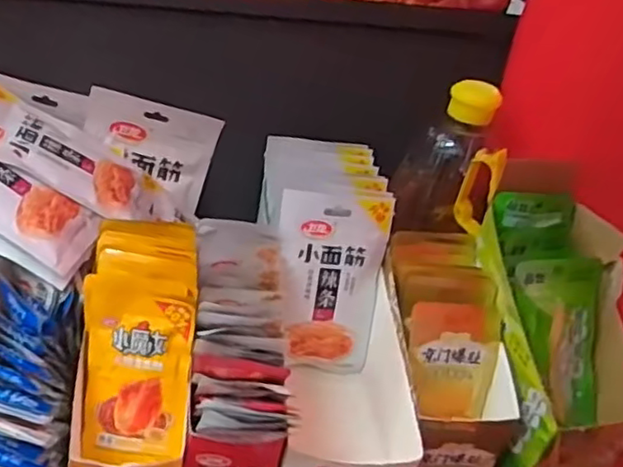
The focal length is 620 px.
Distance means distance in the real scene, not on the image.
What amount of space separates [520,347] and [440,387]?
0.074 metres

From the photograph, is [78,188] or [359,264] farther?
[359,264]

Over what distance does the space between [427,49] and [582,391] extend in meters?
0.339

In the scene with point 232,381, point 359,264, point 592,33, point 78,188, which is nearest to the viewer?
point 232,381

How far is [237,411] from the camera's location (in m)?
0.414

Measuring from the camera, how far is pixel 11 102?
1.777 feet

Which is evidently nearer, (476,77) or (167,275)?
(167,275)

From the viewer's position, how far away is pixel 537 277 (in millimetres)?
560

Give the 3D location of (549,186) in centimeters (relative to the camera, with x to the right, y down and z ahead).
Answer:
(21.0, -4.2, 58.7)

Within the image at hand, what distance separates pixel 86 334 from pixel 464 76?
1.318ft

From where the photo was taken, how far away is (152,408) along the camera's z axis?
47.5 cm

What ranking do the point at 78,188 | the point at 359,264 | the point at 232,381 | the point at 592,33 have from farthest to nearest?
the point at 592,33, the point at 359,264, the point at 78,188, the point at 232,381

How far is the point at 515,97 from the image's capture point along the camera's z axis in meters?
0.756

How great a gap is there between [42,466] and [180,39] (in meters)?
0.430

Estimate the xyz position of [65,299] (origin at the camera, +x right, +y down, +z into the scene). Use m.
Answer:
(-0.193, 0.052, 0.473)

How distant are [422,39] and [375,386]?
33.1cm

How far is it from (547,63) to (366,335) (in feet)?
1.202

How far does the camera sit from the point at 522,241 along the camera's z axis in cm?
57.5

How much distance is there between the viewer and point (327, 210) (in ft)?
1.844

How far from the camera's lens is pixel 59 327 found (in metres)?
0.472

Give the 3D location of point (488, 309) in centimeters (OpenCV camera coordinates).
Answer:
(15.3, 6.6, 57.1)

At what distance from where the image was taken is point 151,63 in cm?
65.4

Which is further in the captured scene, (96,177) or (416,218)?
(416,218)
